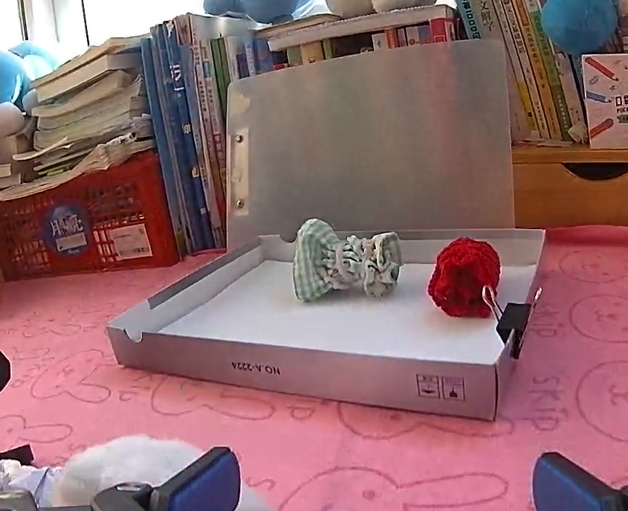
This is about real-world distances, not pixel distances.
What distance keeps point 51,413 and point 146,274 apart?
1.049ft

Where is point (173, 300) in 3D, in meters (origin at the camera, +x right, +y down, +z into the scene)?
(-0.126, 0.038, 0.486)

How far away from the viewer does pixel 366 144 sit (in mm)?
568

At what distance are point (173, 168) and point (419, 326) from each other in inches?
15.88

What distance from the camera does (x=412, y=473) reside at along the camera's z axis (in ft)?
0.829

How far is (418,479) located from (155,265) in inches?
20.88

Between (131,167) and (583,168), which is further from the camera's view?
(131,167)

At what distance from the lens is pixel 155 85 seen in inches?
25.20

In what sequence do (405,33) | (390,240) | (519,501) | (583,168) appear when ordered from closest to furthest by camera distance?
(519,501)
(390,240)
(583,168)
(405,33)

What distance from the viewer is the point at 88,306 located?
1.988ft

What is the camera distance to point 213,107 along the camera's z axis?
645 mm

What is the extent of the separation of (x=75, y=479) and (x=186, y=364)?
0.197m

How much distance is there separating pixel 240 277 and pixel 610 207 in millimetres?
381

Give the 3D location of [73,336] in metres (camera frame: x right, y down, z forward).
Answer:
(-0.245, 0.074, 0.518)

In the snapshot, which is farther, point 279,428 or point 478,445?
point 279,428

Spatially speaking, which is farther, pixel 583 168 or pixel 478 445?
pixel 583 168

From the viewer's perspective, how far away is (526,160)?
52.3 centimetres

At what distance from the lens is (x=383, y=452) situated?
27.3 centimetres

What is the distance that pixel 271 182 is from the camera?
2.016 feet

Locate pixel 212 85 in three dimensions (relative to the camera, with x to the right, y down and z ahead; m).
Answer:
(-0.124, -0.204, 0.639)

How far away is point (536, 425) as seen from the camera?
0.265 meters

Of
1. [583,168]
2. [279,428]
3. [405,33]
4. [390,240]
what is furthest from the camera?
[405,33]

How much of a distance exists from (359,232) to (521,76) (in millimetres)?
253
